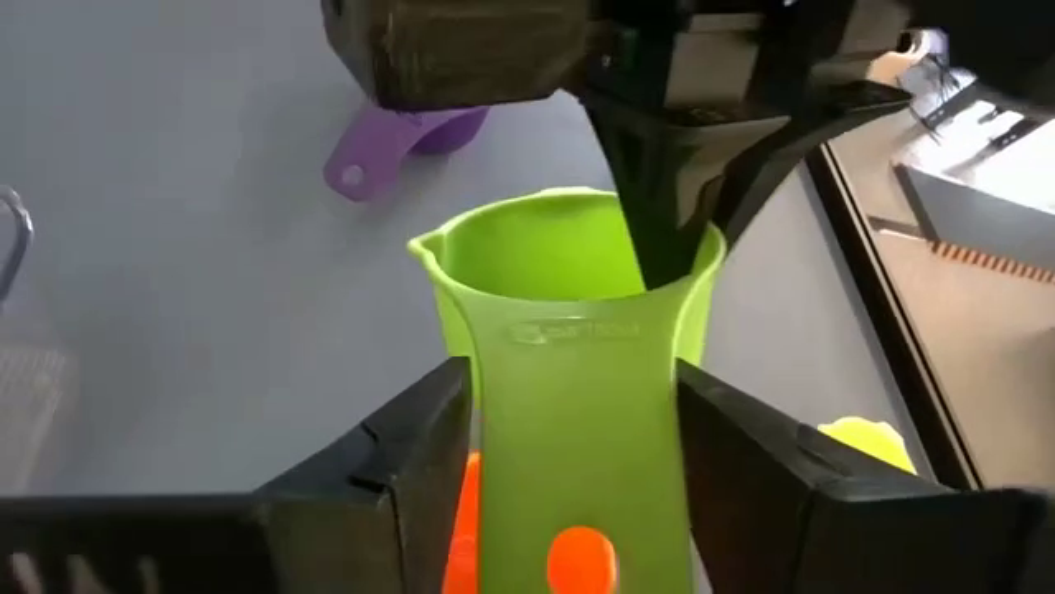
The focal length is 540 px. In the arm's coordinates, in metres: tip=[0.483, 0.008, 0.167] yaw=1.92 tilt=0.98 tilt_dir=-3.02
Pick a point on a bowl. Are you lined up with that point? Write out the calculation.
Bowl: pixel (577, 380)
Where the gripper would land if lowered vertically: (575, 387)
Offset right in the image ≈ -0.003 m
Offset up in the image ≈ -0.002 m
Image right, in the arm's axes = (cos(yaw), sin(yaw)) = (cos(1.92), sin(1.92)) = (-0.342, 0.940)
Image up, in the arm's axes = (-sin(yaw), cos(yaw)) = (-0.940, -0.342)
Move = offset right · image right + offset up · image up = -0.003 · (-0.342, 0.940) + (-0.002) · (-0.940, -0.342) = (0.003, -0.002) m
Target = tip + move = (0.483, 0.008) + (0.003, -0.002) = (0.486, 0.006) m
Length of the move = √(0.003² + (-0.002)²) = 0.004 m
Lined up (within 0.02 m)? 0.004 < 0.02, so yes
